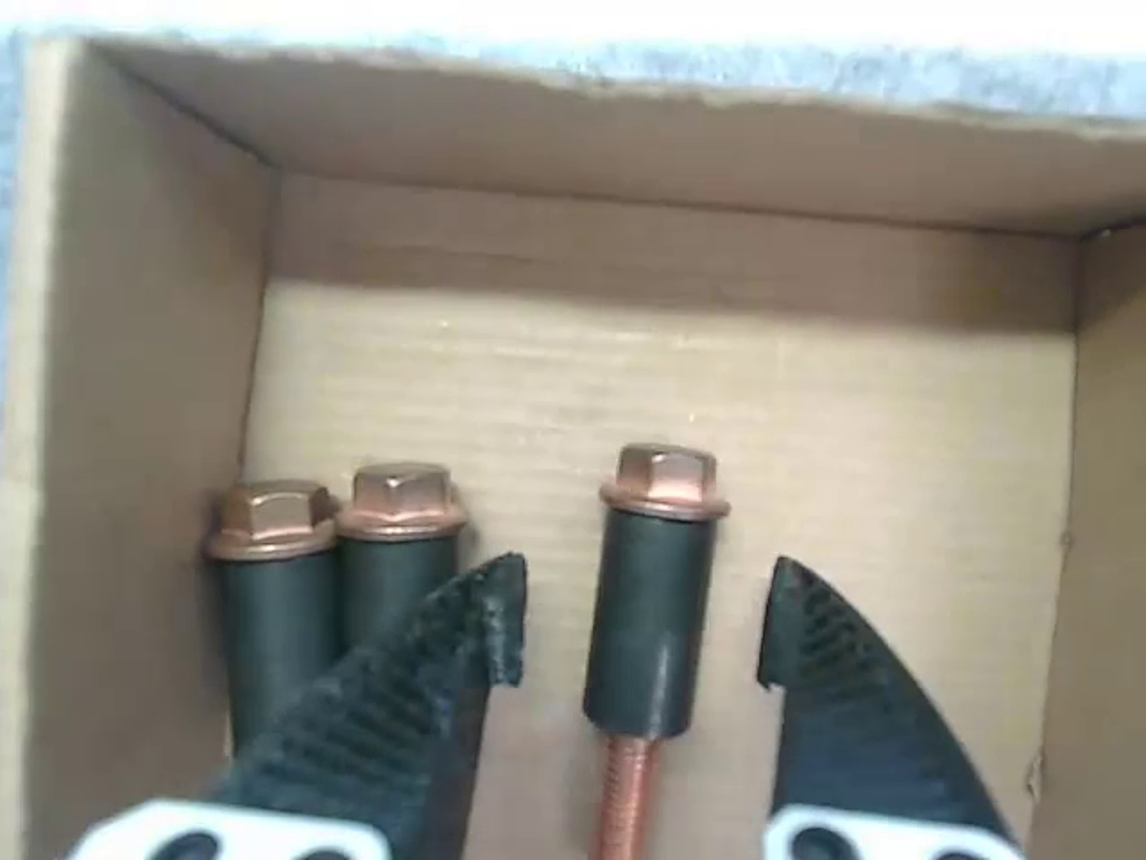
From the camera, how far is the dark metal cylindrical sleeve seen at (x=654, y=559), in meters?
0.12 meters
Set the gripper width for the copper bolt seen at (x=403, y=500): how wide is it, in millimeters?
16 millimeters
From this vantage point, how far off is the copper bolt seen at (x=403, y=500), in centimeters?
12 centimeters
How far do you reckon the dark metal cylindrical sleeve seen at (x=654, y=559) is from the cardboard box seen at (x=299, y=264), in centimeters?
8 centimeters
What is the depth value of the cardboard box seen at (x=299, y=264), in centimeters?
14 centimeters
